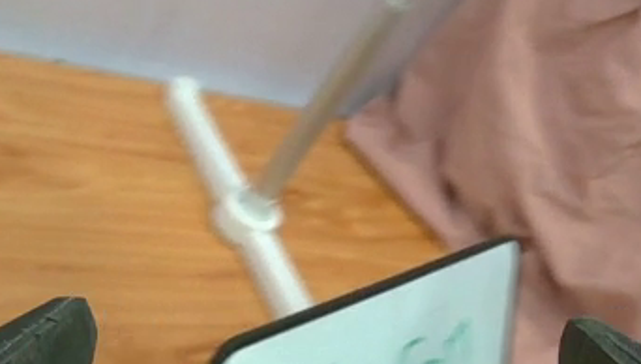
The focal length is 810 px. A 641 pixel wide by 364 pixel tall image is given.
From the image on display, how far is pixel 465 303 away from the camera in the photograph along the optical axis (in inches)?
20.89

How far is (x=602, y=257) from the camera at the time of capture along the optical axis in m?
0.802

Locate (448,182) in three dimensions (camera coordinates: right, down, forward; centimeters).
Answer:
(14.5, 0.2, 92.0)

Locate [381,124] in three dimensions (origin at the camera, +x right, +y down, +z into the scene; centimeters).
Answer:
(7.4, -6.8, 99.5)

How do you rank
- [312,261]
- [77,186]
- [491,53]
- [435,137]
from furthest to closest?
[435,137], [491,53], [312,261], [77,186]

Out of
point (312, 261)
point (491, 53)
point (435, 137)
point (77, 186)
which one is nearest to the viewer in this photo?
point (77, 186)

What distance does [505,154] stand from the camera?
852 mm

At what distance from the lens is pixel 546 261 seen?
836mm

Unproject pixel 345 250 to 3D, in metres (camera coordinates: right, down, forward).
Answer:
(0.025, 0.069, 0.807)

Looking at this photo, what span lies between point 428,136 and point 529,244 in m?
0.192

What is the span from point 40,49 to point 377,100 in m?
0.415

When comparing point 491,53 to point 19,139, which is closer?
point 19,139

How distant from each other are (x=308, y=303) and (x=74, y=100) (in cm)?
29.3

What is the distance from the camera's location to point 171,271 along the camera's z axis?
0.663 metres

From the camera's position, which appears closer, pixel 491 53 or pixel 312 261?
pixel 312 261

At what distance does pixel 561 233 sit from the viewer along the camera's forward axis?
82.5 centimetres

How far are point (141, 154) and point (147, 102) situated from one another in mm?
87

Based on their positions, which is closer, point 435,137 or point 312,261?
point 312,261

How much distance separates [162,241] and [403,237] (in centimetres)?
29.6

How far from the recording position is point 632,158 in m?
0.793

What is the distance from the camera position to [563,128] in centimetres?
83.3

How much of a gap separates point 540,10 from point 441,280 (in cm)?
45.4

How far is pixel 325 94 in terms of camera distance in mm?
658
